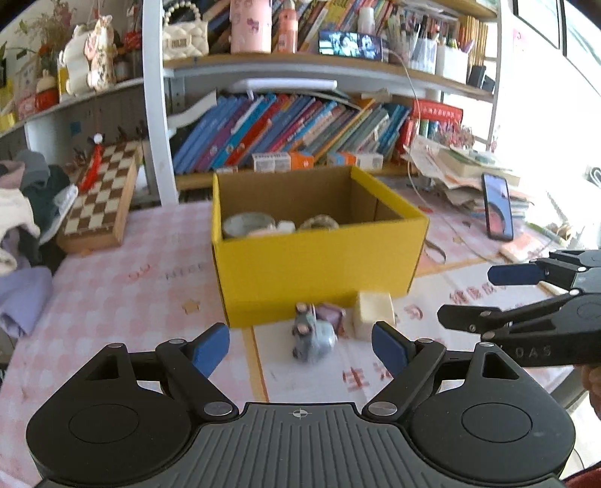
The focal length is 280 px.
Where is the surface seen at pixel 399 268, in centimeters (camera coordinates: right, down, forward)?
(12.0, 1.1, 32.9)

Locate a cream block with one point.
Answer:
(374,315)

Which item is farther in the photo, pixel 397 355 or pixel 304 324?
pixel 304 324

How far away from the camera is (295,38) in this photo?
473 mm

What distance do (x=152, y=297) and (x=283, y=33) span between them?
575 millimetres

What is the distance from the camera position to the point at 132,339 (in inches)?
11.24

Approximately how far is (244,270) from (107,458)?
0.235 meters

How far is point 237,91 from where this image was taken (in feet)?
1.783

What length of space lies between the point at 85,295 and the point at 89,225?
6.01 inches

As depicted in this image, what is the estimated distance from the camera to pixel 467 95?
0.693 metres

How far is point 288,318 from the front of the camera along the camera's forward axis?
1.063 feet

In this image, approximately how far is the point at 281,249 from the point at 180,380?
202 mm

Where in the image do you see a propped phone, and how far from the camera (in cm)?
[498,212], 51.5 cm

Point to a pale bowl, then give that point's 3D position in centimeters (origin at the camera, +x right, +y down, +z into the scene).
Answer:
(244,224), at (-9.4, -5.7, 45.9)

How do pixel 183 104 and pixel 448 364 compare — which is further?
pixel 183 104

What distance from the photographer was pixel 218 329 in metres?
0.123

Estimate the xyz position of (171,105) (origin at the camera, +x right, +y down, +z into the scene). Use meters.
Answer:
(-0.385, -0.456, 0.680)

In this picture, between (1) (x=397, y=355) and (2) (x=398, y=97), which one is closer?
(1) (x=397, y=355)

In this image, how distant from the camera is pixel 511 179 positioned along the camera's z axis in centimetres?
55.1

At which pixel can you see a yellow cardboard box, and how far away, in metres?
[316, 259], 0.283 metres

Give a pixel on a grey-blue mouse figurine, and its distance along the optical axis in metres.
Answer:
(312,336), 0.260 metres

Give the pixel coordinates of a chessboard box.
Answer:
[100,203]

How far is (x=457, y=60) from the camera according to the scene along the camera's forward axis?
52.5 cm
